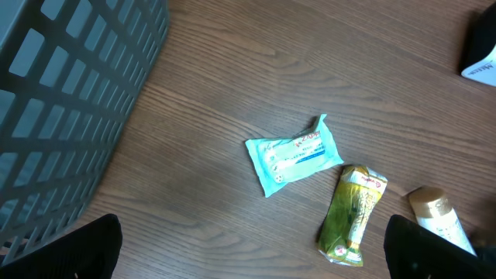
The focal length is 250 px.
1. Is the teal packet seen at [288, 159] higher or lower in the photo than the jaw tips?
higher
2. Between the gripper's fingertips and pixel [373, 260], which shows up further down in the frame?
pixel [373, 260]
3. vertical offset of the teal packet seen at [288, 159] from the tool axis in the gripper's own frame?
down 0.106 meters
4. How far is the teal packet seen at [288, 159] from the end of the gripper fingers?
roughly 0.261 meters
